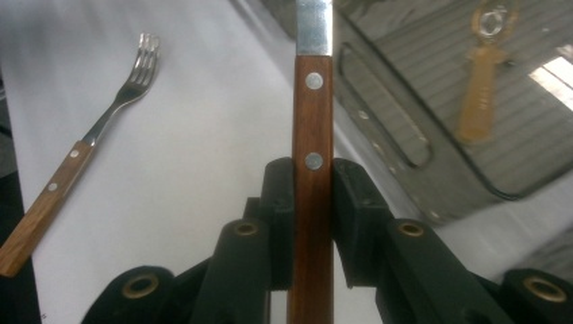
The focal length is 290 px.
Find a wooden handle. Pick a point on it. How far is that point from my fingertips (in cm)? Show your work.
Where the fingertips would meet: pixel (309, 179), depth ≈ 11.2 cm
Wooden handle: pixel (18, 246), depth ≈ 19.3 cm
Forward = object depth − fingertip depth = 19.3 − 11.2 = 8.1 cm
Right of the fingertips ≈ -18.6 cm
Down from the fingertips ≈ 4.9 cm
Total distance = √(forward² + right² + down²) = √(8.1² + (-18.6)² + 4.9²) = 20.9 cm
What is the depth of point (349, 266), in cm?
7.4
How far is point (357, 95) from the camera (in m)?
0.190
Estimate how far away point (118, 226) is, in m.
0.203
